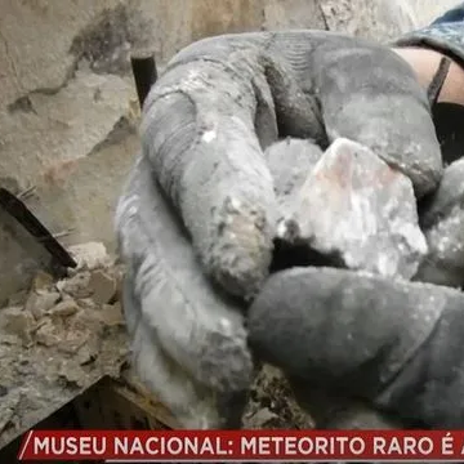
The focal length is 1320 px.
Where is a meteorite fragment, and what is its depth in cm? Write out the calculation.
Position in the image: (353, 214)
Opposite edges: (290, 182), (427, 248)
Span in the image = √((427 - 290)² + (248 - 182)²) = 152 px
Real span ≈ 4.5 cm
Distance from the camera = focal length × real span / span in the image = 1320 × 4.5 / 152 = 39.1 cm
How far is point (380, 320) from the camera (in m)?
0.36
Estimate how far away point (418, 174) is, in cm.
41.6
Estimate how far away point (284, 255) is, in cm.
37.7
